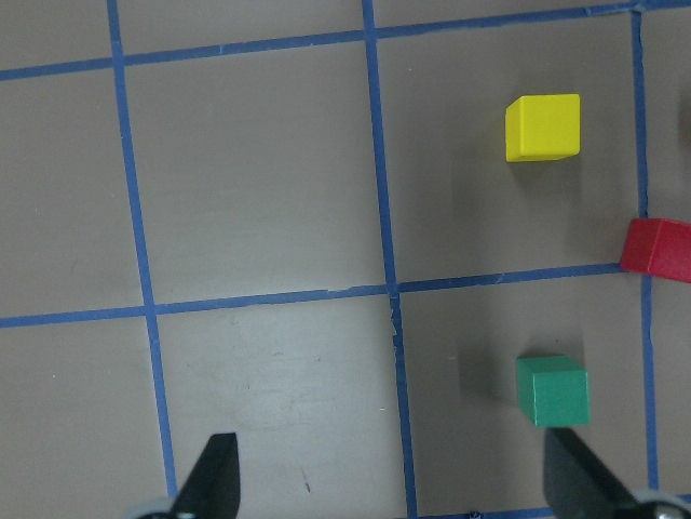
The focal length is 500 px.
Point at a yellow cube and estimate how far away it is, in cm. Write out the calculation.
Position in the image: (543, 123)
Opposite edges: (505, 128), (579, 128)
Size in the image = 579 - 505 = 74 px
Actual size ≈ 6.1 cm
Distance from the camera = focal length · actual size / size in the image = 500 · 6.1 / 74 = 41.2 cm
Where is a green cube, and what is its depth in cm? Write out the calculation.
Position in the image: (553, 383)
Opposite edges: (518, 394), (587, 389)
Size in the image = √((587 - 518)² + (394 - 389)²) = 69 px
Actual size ≈ 6.0 cm
Distance from the camera = focal length · actual size / size in the image = 500 · 6.0 / 69 = 43.5 cm
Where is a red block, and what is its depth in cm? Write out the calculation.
Position in the image: (659, 242)
Opposite edges: (654, 275), (665, 218)
Size in the image = √((665 - 654)² + (275 - 218)²) = 58 px
Actual size ≈ 4.8 cm
Distance from the camera = focal length · actual size / size in the image = 500 · 4.8 / 58 = 41.4 cm
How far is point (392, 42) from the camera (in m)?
0.463
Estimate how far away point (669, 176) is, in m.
0.467
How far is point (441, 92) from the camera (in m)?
0.466
